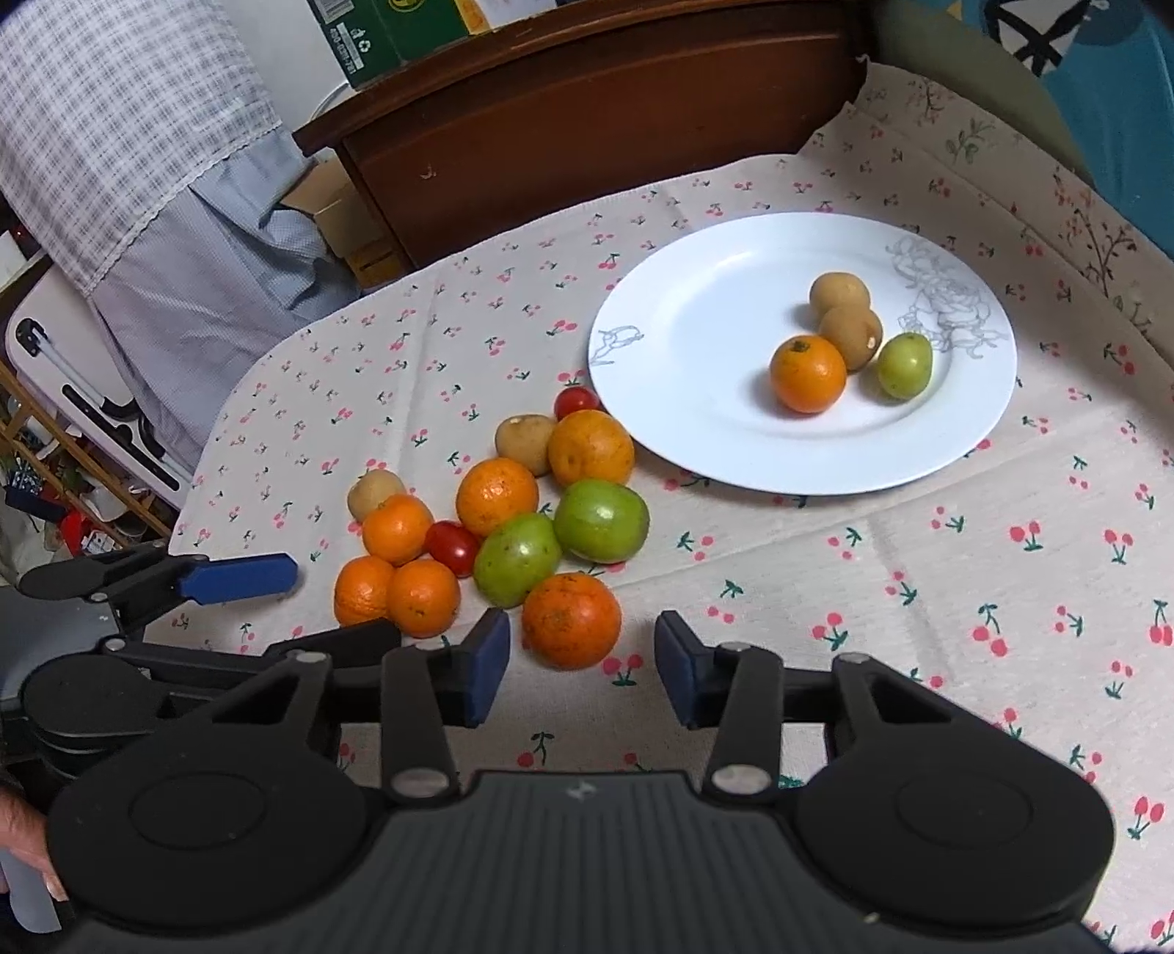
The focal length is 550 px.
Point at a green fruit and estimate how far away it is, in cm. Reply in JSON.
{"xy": [601, 518], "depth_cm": 18.5}
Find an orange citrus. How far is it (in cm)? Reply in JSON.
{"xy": [588, 442], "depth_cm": 20.5}
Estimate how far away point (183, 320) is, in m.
0.53
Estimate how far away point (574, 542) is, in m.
0.19
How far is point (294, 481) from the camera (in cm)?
30.4
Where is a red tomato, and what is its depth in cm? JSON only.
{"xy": [450, 544], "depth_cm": 21.2}
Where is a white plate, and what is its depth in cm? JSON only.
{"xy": [687, 336], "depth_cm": 25.5}
